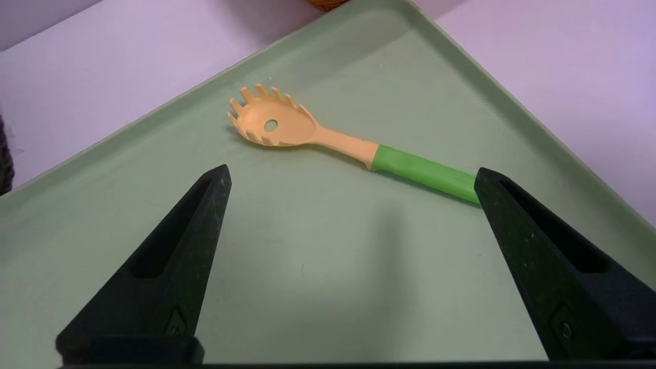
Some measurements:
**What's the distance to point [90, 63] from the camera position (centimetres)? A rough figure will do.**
28 cm.

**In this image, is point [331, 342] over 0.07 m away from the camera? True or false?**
True.

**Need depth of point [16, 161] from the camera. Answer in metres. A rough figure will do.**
0.25 m.

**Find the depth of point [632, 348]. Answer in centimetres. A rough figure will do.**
6 cm.

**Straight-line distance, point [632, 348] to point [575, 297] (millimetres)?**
13 mm.

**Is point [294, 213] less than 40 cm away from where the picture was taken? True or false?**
True.

